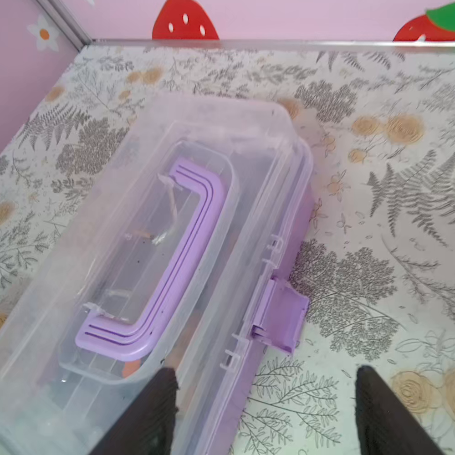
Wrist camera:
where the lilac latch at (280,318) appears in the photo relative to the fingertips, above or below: Above.
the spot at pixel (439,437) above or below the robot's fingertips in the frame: Below.
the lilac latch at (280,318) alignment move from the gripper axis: Right: 1.5 cm and down: 9.8 cm.
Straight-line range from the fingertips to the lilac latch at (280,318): 15.9 cm.
